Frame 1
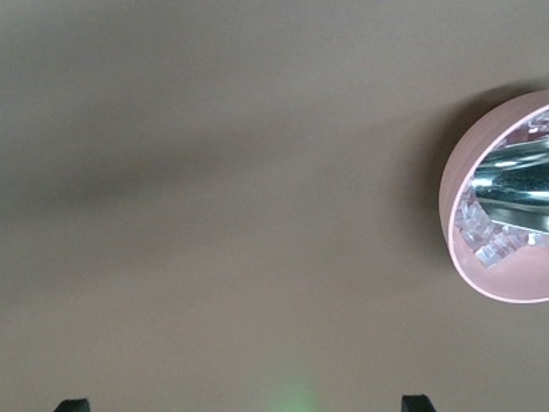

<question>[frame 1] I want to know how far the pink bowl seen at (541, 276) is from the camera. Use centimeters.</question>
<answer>49.6 cm</answer>
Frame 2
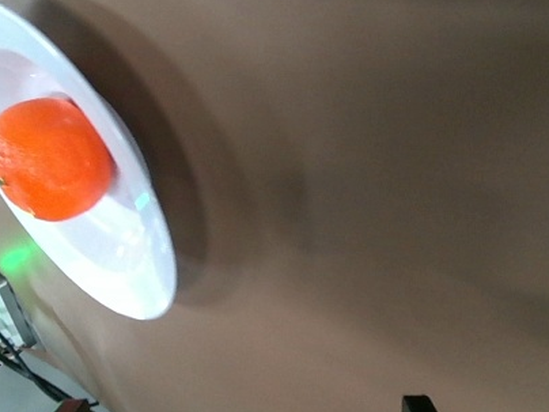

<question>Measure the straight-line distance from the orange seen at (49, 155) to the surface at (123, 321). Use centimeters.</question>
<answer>25.4 cm</answer>
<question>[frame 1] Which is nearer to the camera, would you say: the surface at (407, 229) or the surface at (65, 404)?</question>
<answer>The surface at (65, 404)</answer>
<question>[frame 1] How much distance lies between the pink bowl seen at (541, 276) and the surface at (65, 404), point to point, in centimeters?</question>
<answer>47.2 cm</answer>
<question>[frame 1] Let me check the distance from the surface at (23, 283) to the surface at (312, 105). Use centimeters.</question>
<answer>32.6 cm</answer>
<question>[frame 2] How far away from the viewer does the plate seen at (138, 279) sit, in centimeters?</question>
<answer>33.6 cm</answer>
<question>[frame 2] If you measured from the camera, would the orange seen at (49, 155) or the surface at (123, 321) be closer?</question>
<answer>The orange seen at (49, 155)</answer>
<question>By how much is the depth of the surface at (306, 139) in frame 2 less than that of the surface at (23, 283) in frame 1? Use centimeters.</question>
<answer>29.1 cm</answer>
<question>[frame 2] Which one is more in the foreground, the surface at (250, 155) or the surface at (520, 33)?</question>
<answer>The surface at (520, 33)</answer>
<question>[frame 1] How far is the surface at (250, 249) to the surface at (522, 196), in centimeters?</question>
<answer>25.4 cm</answer>
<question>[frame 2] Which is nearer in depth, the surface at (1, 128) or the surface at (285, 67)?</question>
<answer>The surface at (285, 67)</answer>
